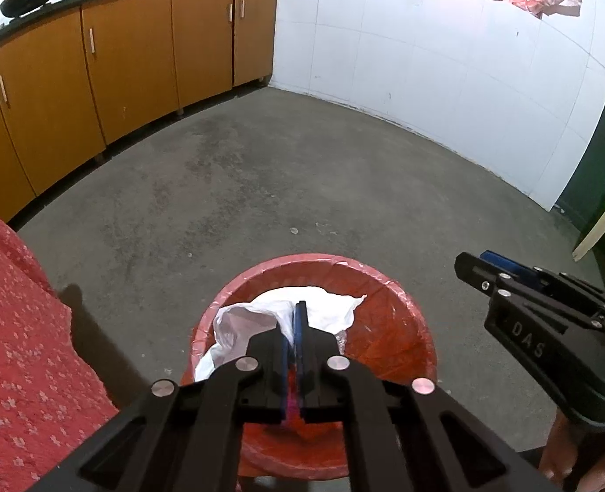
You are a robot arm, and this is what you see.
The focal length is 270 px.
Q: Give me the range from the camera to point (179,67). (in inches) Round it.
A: 38
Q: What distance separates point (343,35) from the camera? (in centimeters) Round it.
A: 113
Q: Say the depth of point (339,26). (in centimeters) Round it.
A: 110
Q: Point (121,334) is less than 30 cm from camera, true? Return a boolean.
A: False
